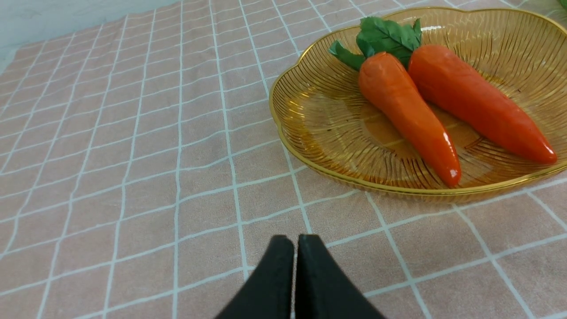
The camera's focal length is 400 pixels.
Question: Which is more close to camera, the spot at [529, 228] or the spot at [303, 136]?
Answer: The spot at [529, 228] is closer to the camera.

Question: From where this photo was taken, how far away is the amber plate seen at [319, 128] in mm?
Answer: 349 mm.

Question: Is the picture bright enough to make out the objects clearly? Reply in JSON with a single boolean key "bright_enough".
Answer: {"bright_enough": true}

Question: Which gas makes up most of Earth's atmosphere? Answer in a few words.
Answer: Nitrogen

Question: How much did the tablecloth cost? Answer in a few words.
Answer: Can't tell from the photo.

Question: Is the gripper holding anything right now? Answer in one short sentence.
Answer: No, the gripper isn't holding anything.

